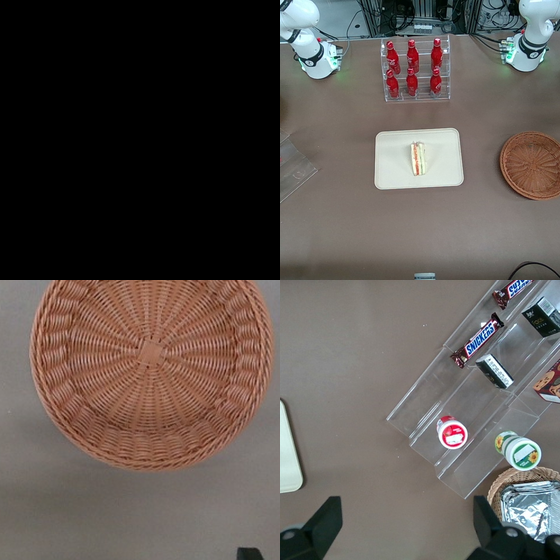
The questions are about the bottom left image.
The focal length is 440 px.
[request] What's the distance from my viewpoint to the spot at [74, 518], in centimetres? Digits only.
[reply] 63.8
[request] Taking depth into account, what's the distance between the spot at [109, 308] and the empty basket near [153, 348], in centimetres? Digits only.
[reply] 7.7
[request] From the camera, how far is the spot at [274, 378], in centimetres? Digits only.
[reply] 58.6
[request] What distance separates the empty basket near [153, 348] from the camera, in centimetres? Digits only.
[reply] 57.0
